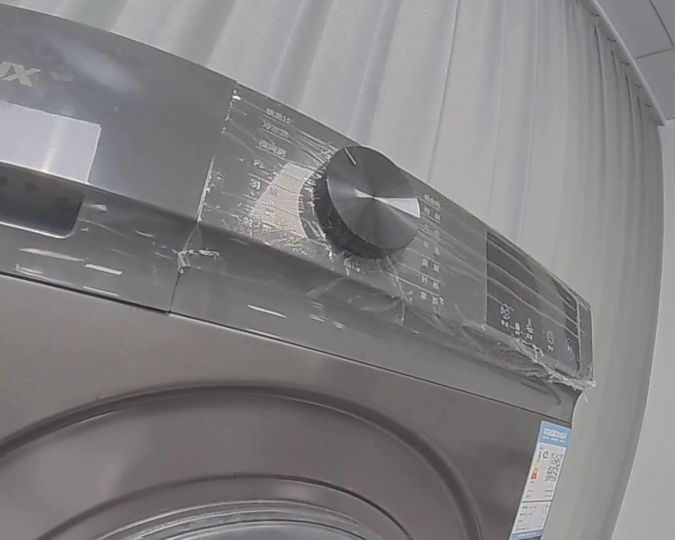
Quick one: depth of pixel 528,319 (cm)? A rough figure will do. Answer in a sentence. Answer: The depth is 30 cm.
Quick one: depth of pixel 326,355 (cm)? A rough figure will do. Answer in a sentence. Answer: The depth is 21 cm.
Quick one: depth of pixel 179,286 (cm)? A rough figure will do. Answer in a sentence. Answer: The depth is 17 cm.
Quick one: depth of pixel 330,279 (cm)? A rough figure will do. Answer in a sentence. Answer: The depth is 21 cm.
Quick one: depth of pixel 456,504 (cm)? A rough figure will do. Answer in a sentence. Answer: The depth is 26 cm.
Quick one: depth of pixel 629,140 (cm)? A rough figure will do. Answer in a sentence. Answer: The depth is 204 cm.
